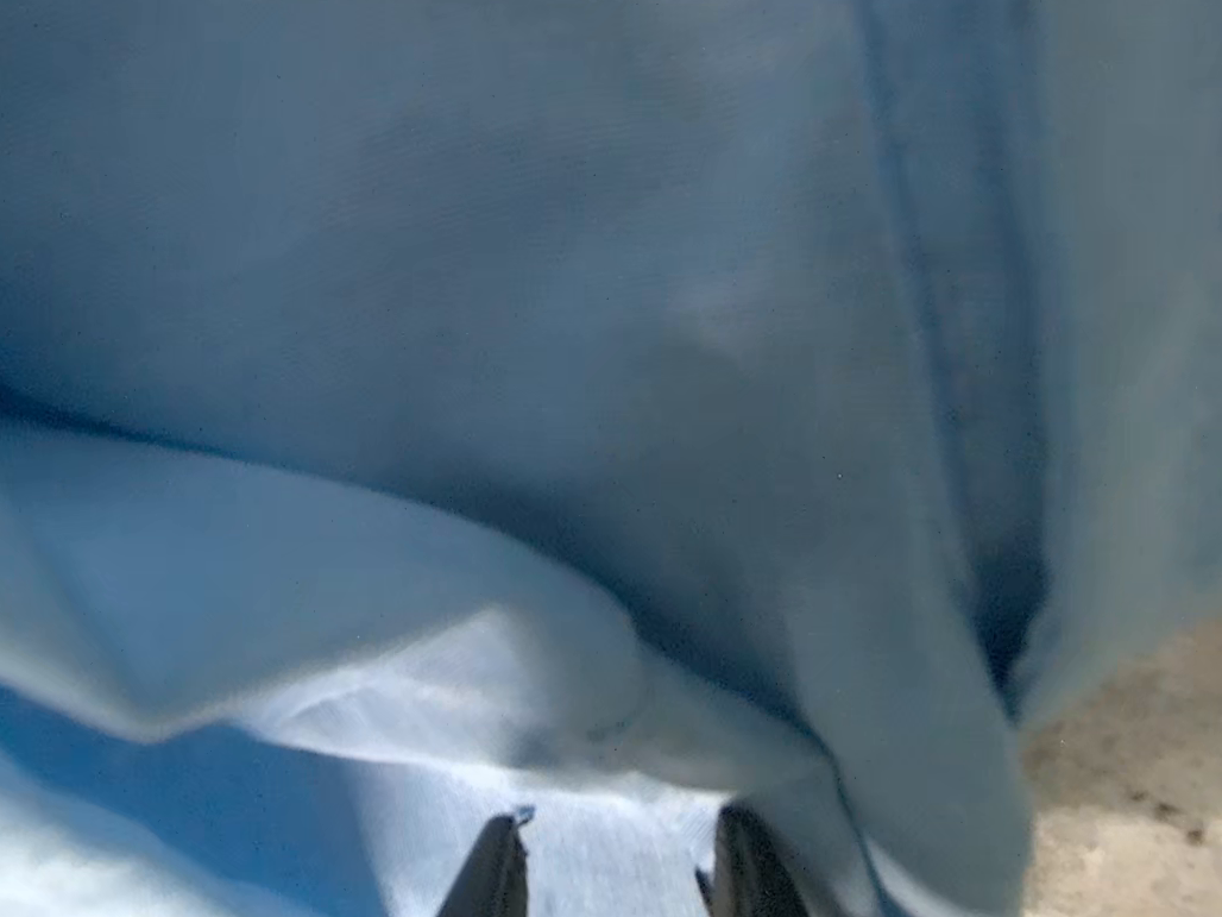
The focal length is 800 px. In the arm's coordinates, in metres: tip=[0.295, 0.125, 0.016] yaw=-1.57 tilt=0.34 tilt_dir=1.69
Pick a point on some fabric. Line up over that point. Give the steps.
Fabric: pixel (359, 276)
Going straight down, the gripper lands at: (621, 818)
Offset right in the picture ~ -0.022 m
Offset up in the picture ~ 0.065 m
Picture right, in the arm's axes = (cos(yaw), sin(yaw)) = (cos(-1.57), sin(-1.57)) = (0.001, -1.000)
Picture up, in the arm's axes = (-sin(yaw), cos(yaw)) = (1.000, 0.001)
Move = offset right * picture right + offset up * picture up = -0.022 * (0.001, -1.000) + 0.065 * (1.000, 0.001) = (0.065, 0.022) m
Goal = tip + move = (0.295, 0.125) + (0.065, 0.022) = (0.360, 0.147) m
Distance to move = sqrt(0.065**2 + 0.022**2) = 0.069 m
Lined up to begin with (within 0.02 m)? 0.069 >= 0.02, so no
